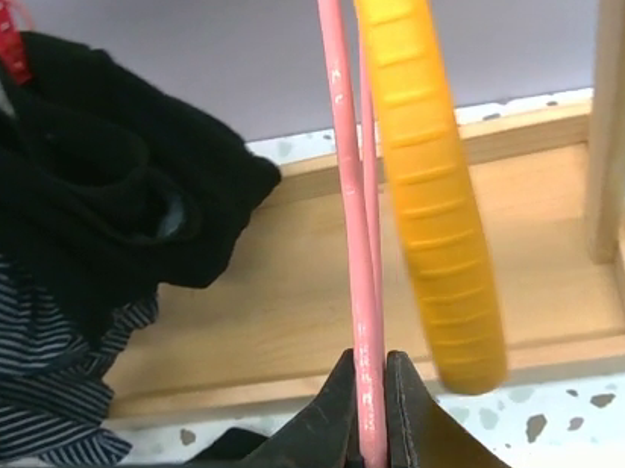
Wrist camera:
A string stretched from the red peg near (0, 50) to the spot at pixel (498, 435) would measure 44.1 centimeters.
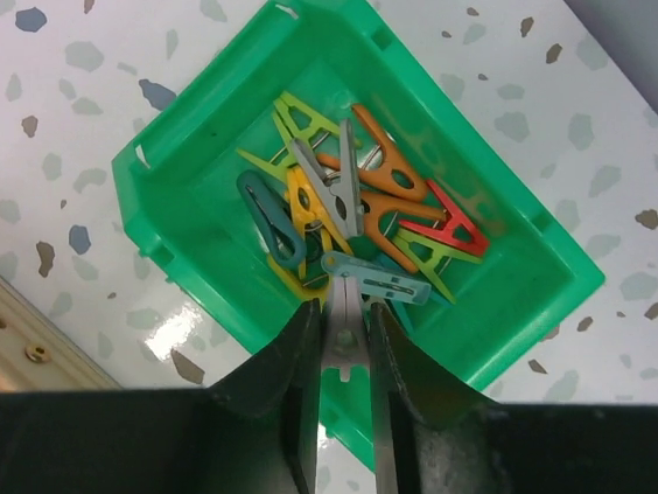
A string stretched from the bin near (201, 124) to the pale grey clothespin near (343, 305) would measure 12.0 centimeters.
